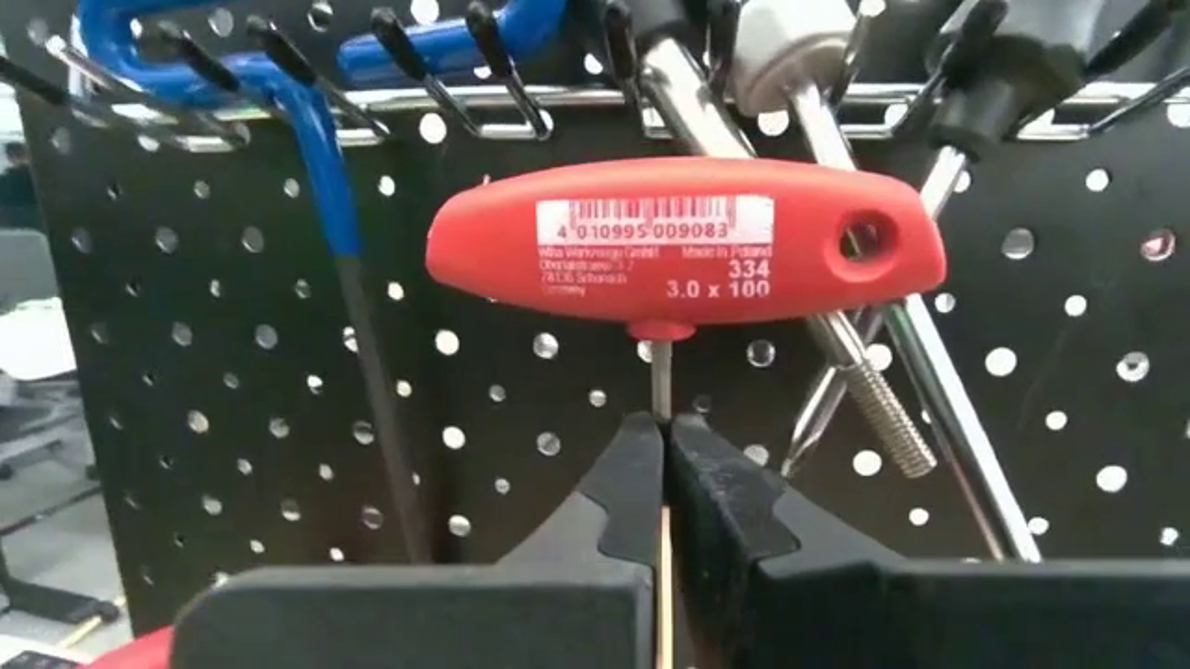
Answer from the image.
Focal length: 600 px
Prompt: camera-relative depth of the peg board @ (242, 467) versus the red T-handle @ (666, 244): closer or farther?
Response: farther

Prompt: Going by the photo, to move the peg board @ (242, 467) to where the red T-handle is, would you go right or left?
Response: right

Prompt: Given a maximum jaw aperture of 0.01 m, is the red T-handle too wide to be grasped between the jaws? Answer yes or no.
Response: yes

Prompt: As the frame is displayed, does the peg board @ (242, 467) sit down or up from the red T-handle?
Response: down

